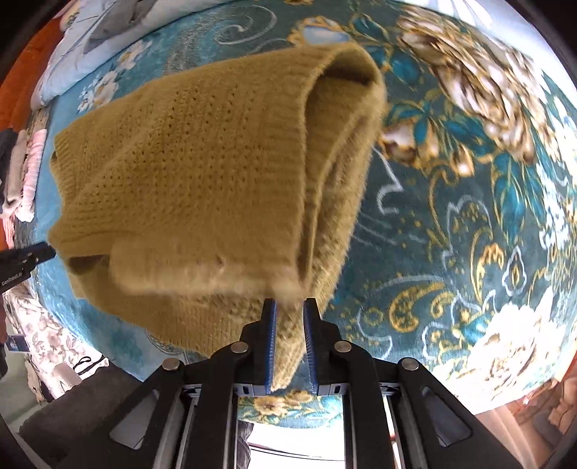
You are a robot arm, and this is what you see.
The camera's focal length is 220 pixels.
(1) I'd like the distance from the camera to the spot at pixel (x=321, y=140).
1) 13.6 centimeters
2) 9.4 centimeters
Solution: 1
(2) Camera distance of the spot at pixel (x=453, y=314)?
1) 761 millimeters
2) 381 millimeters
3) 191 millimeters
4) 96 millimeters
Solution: 3
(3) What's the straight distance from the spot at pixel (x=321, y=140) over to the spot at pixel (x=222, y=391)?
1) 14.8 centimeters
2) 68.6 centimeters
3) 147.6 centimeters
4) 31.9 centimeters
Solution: 1
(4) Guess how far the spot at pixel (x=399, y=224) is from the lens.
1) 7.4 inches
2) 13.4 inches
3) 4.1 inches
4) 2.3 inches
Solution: 1
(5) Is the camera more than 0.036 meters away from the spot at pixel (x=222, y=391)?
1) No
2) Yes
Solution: 2
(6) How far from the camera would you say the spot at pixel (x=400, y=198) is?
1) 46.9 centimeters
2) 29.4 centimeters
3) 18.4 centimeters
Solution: 3
